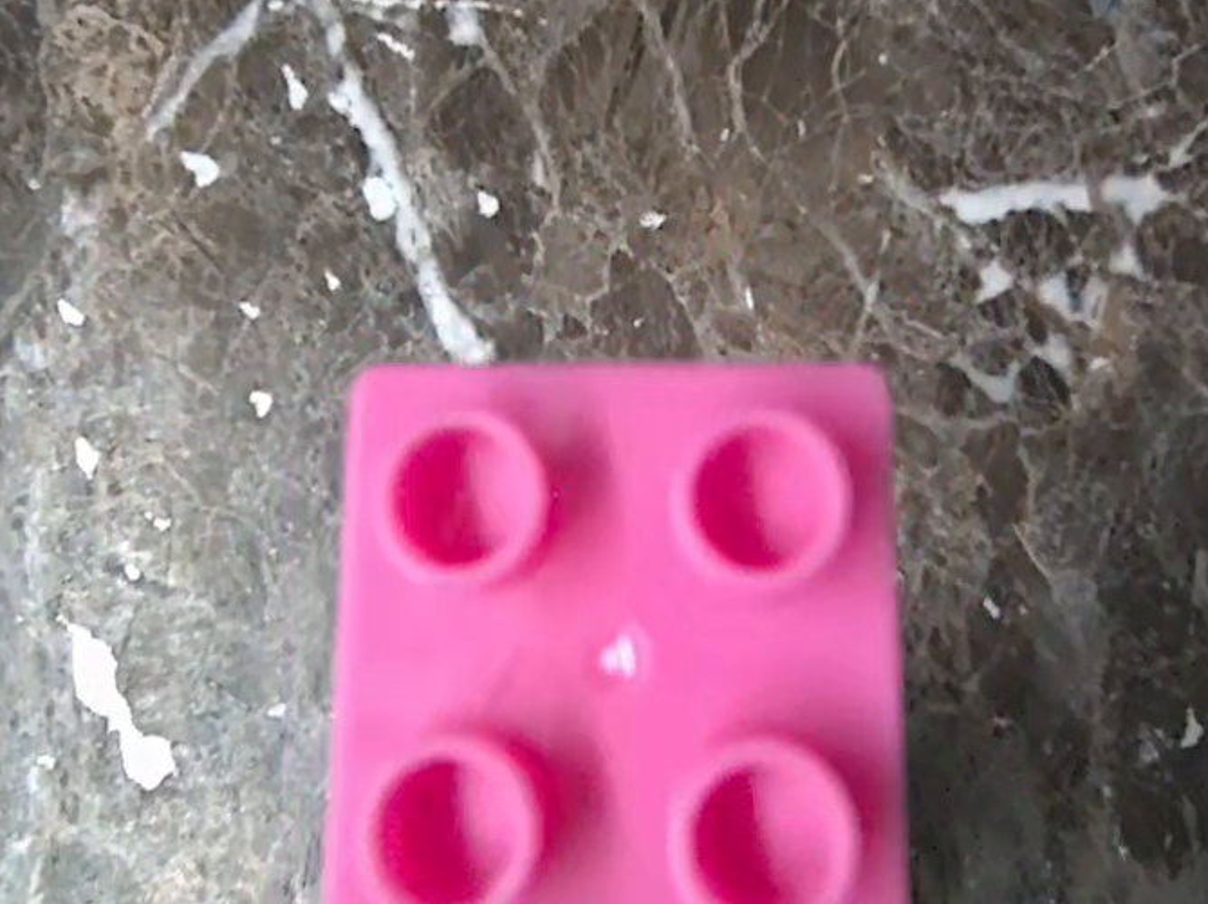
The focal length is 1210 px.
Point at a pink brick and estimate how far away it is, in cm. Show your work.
Position in the image: (618, 594)
Opposite edges: (336, 676), (899, 683)
Span in the image = √((899 − 336)² + (683 − 676)²) = 563 px
Real span ≈ 3.1 cm
Depth = focal length × real span ÷ span in the image = 1210 × 3.1 ÷ 563 = 6.7 cm
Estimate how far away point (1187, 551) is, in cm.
20.4
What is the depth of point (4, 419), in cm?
22.7
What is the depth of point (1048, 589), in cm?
20.4
